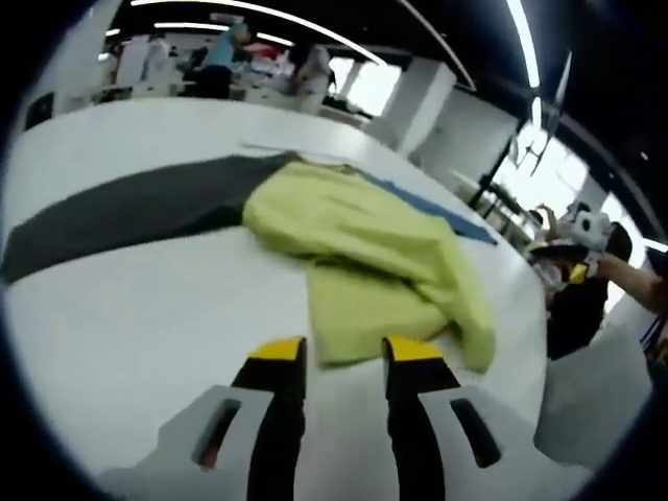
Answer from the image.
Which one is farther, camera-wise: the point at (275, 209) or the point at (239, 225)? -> point at (275, 209)
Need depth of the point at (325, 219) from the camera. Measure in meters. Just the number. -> 0.227
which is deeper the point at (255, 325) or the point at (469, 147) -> point at (469, 147)
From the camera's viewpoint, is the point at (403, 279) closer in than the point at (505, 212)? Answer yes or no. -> Yes.
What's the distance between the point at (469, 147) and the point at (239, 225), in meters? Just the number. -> 4.691
